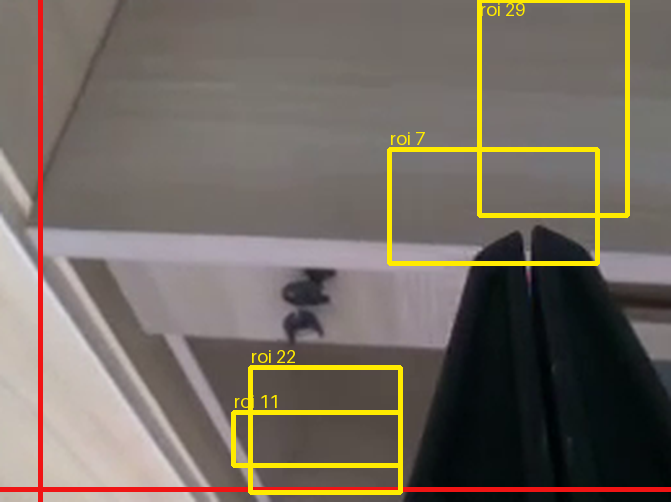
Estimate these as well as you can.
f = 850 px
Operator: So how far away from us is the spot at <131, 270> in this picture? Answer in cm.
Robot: 51
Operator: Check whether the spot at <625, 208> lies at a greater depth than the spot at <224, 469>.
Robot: No
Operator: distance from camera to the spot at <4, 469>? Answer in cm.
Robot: 75
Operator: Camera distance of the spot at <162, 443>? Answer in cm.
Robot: 69
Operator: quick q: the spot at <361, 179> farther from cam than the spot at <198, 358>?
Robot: No
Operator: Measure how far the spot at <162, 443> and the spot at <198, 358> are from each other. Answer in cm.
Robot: 11
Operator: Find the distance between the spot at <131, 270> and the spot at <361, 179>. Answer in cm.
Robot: 15
